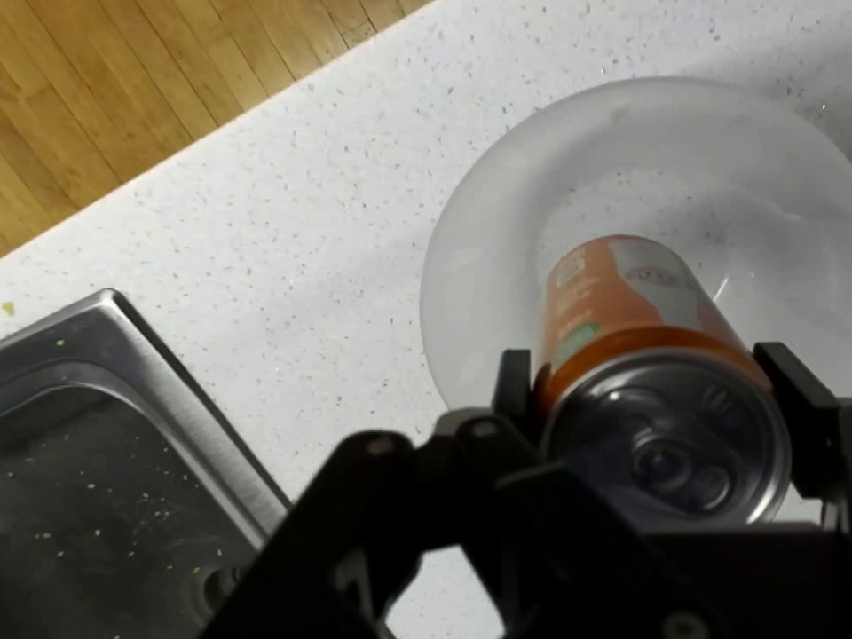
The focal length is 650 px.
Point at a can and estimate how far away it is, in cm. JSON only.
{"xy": [665, 427], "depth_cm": 13.1}
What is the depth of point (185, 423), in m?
0.414
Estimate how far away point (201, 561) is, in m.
0.635
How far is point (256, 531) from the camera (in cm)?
44.4
